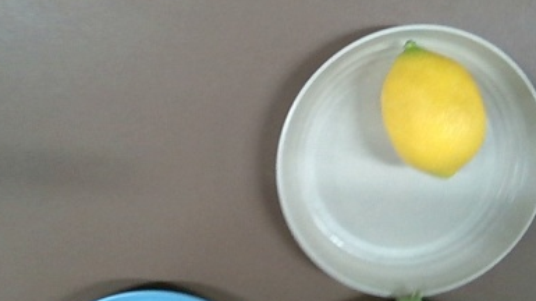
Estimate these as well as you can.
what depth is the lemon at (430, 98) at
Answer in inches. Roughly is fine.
13

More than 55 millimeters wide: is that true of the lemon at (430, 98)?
yes

